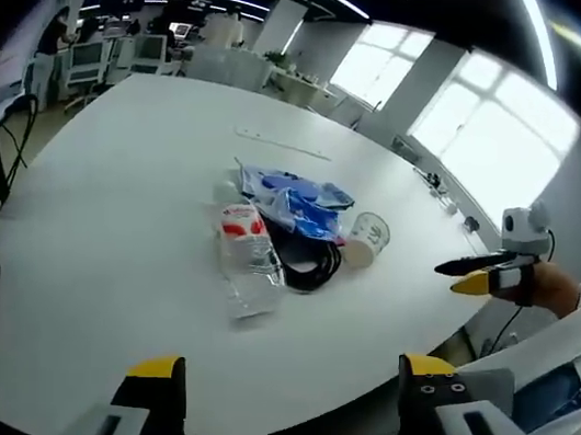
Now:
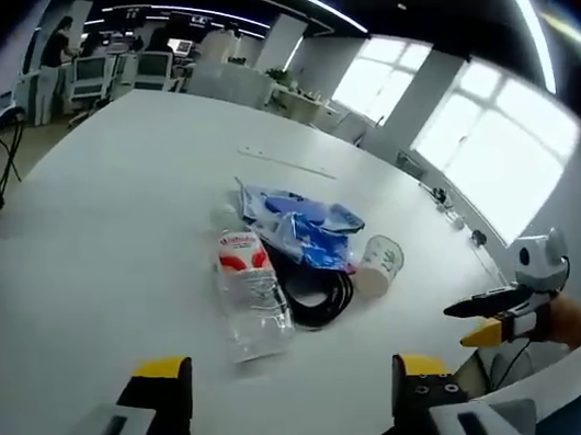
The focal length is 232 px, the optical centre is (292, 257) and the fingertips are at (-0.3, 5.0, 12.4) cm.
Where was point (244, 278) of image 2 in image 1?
[244, 242]
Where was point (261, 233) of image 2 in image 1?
[258, 207]
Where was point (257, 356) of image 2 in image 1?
[254, 313]
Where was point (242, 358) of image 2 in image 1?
[242, 314]
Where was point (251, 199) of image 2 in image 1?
[250, 178]
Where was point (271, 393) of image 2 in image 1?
[266, 347]
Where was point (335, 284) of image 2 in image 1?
[325, 253]
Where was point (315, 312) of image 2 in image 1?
[306, 277]
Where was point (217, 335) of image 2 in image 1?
[218, 294]
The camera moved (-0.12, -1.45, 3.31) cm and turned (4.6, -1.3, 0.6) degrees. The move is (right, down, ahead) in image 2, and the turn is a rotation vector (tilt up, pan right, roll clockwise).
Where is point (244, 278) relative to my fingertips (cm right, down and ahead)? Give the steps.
Same point in image 1: (244, 242)
Lens distortion: small
With the camera's turn undone = (244, 242) rotated by (-4.6, 1.3, -0.6) degrees = (249, 261)
Parallax in y = 261 - 278 = -17 px
Pixels from centre = 261 - 257 = 4 px
Depth = (focal length × move down - pixels from centre × move ahead) / parallax = (232 × (-1.45) - 4 × 3.31) / (-17) = (-336.4 - 13.24) / (-17) = -349.64 / (-17) = 20.6 cm
Right of the camera = (x - centre x) × depth / focal length = (244 - 292) × 20.6 / 232 = -4.3 cm
Down from the camera = (y - centre y) × depth / focal length = (278 - 257) × 20.6 / 232 = 1.9 cm
Offset = (right, down, depth) - fingertips = (-4.3, 1.9, 20.6) - (-0.3, 5.0, 12.4) = (-4.0, -3.1, 8.2) cm
Between the fingers? no
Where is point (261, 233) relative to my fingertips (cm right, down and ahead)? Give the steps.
Same point in image 1: (258, 207)
Lens distortion: small
With the camera's turn undone = (258, 207) rotated by (-4.6, 1.3, -0.6) degrees = (263, 227)
Parallax in y = 227 - 233 = -6 px, too small to triangulate
Depth ≈ 29.0 cm
Right of the camera = (x - centre x) × depth / focal length = (261 - 292) × 29.0 / 232 = -3.9 cm
Down from the camera = (y - centre y) × depth / focal length = (233 - 257) × 29.0 / 232 = -3.0 cm
Offset = (right, down, depth) - fingertips = (-3.9, -3.0, 29.0) - (-0.3, 5.0, 12.4) = (-3.6, -8.0, 16.6) cm
Between the fingers? no
